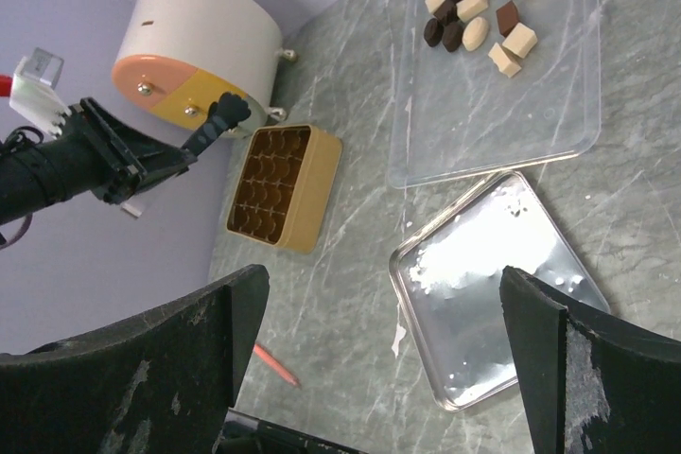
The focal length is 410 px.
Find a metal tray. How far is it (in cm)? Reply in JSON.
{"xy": [493, 232], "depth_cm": 41.0}
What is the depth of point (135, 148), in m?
0.44
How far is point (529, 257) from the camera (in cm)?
37.7
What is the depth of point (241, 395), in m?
0.63
